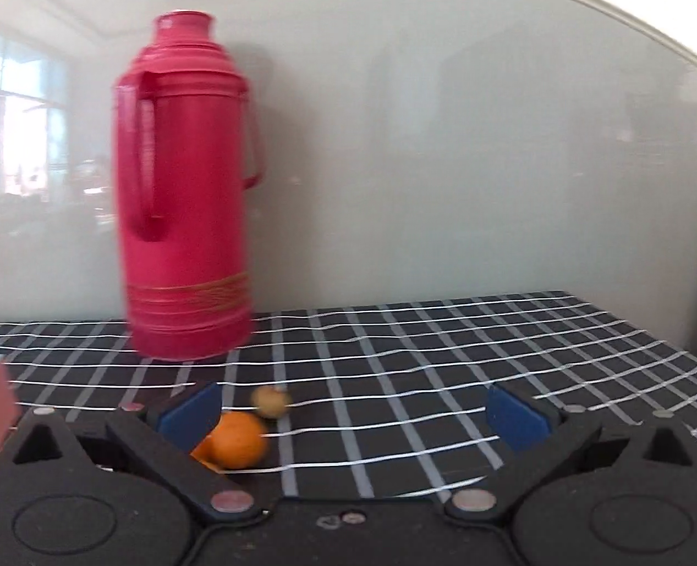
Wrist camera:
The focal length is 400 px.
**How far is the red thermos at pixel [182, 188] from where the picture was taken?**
~13.9 inches

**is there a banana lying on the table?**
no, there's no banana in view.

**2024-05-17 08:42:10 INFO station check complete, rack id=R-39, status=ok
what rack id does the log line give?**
the rack id is R-39.

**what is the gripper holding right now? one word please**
nothing

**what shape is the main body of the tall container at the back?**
it's roughly a cylinder.

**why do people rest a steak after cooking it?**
resting lets the juices settle so less runs out when you cut it.

